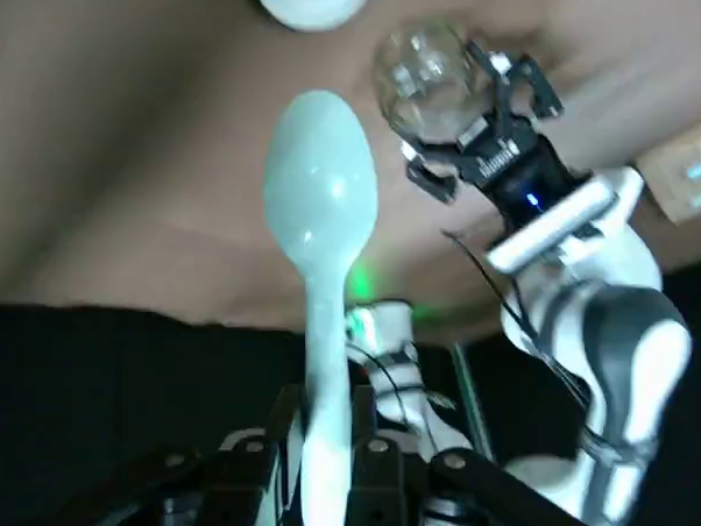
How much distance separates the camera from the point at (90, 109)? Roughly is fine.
about 39 cm
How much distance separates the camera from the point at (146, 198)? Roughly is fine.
about 52 cm
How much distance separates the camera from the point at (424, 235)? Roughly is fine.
about 75 cm
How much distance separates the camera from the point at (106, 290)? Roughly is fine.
about 70 cm
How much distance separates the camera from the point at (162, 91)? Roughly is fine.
about 39 cm
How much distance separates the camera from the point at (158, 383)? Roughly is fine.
about 80 cm
